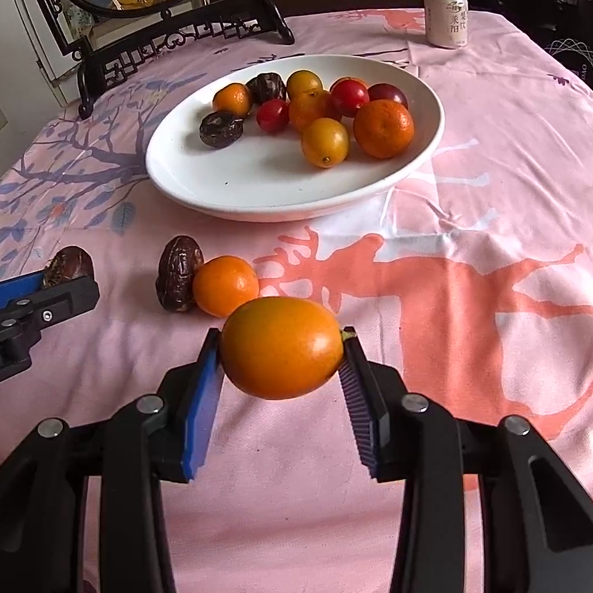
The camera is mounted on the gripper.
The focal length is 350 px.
Set the gripper width for the orange fruit near (281, 346): how wide is it?
1: 66 millimetres 2: 14 millimetres 3: 39 millimetres 4: 23 millimetres
Answer:
3
What's the distance to the can near (446, 3) from the camera position?
1: 533 millimetres 2: 159 millimetres 3: 238 millimetres 4: 356 millimetres
Answer:
4
Which is at less depth: the orange fruit near (281, 346) or the small red fruit near (274, 112)?
1: the small red fruit 2: the orange fruit
Answer:
2
